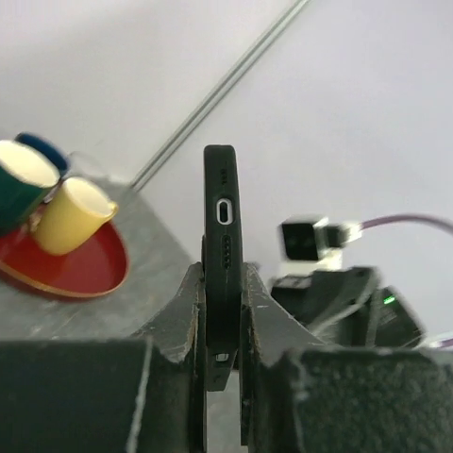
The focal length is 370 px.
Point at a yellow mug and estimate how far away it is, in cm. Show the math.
Position in the image: (79, 208)
Edges: (42, 248), (98, 188)
Apparent size = √((98 − 42)² + (248 − 188)²) = 82 px
Physical size ≈ 12.5 cm
Distance from the camera = focal length × physical size ÷ apparent size = 370 × 12.5 ÷ 82 = 56.4 cm
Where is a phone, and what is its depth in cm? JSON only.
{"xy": [222, 241], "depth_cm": 12.0}
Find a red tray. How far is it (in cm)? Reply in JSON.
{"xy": [92, 271], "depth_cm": 60.4}
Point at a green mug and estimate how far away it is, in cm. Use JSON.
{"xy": [10, 183], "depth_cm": 44.2}
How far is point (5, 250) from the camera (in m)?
0.498
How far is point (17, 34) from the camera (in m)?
0.539
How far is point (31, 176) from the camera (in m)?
0.462
